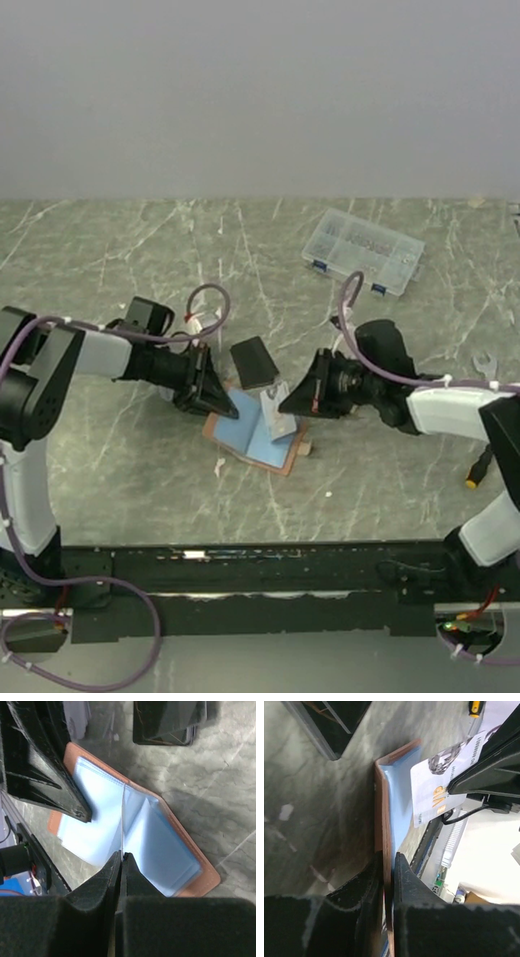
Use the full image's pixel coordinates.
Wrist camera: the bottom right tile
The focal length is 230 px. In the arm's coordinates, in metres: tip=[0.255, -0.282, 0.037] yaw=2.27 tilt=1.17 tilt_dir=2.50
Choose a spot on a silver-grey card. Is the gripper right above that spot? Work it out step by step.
Silver-grey card: pixel (434, 787)
Going straight down, the gripper lands at: (351, 844)
Error right in the image ≈ 0.049 m
Error up in the image ≈ 0.029 m
Image right, in the arm's axes = (cos(yaw), sin(yaw)) = (cos(2.27), sin(2.27)) = (-0.644, 0.765)
Image up, in the arm's axes = (-sin(yaw), cos(yaw)) = (-0.765, -0.644)
Move = error right × image right + error up × image up = 0.049 × (-0.644, 0.765) + 0.029 × (-0.765, -0.644) = (-0.054, 0.019) m
Goal = tip + move = (0.255, -0.282) + (-0.054, 0.019) = (0.201, -0.263) m
Distance to move = √((-0.054)² + 0.019²) = 0.057 m
Lined up (within 0.02 m)? 0.057 ≥ 0.02, so no
